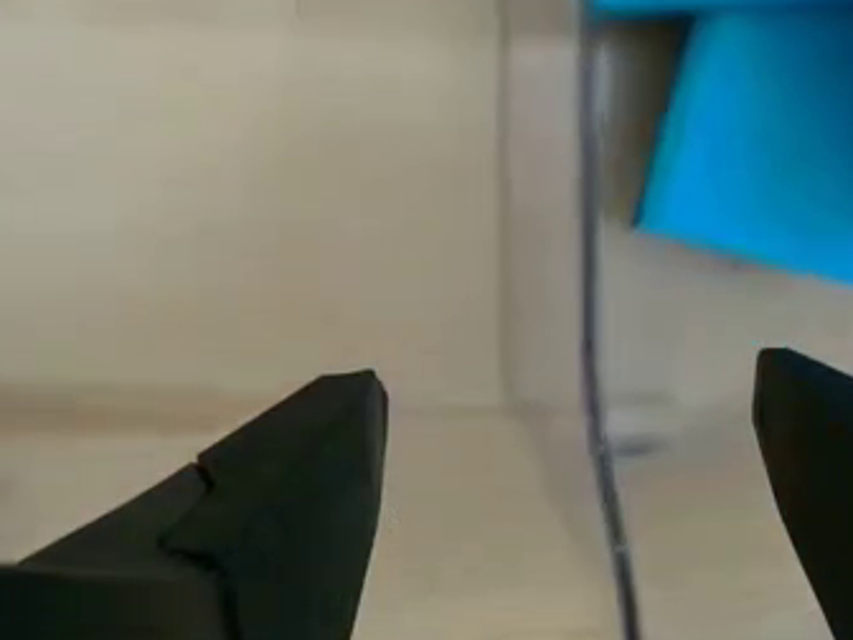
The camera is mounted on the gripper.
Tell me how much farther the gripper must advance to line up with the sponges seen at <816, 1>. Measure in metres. 0.07 m
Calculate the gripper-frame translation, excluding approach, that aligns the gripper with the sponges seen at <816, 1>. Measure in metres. 0.05 m to the right, 0.04 m up
